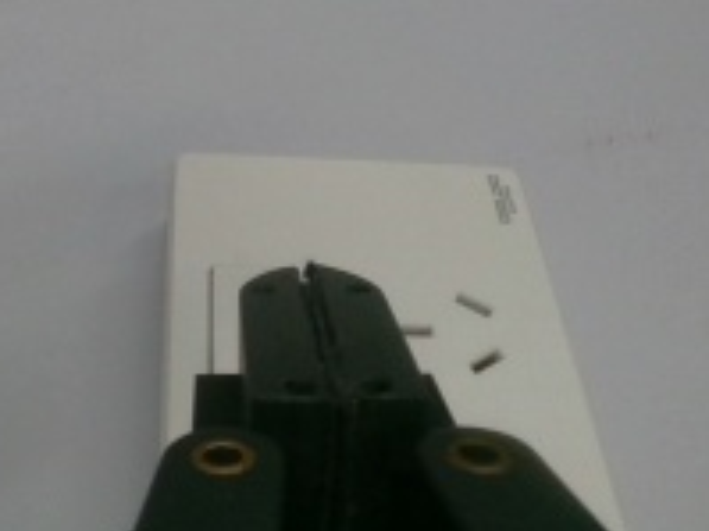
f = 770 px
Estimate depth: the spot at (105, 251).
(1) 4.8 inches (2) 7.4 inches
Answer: (2)
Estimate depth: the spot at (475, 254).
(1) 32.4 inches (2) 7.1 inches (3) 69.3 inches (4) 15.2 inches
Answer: (2)
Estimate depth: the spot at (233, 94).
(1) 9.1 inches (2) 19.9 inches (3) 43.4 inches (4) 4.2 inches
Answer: (1)
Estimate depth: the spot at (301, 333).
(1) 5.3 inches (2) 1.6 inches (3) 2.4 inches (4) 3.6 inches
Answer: (4)
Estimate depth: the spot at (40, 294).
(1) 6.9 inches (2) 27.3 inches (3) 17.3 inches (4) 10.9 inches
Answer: (1)
